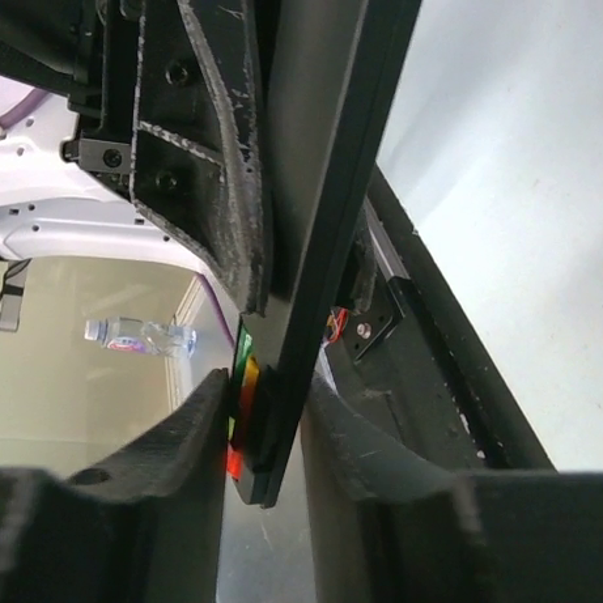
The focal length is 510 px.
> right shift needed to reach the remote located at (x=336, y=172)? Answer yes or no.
Yes.
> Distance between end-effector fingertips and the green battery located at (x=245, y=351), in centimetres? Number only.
1.9
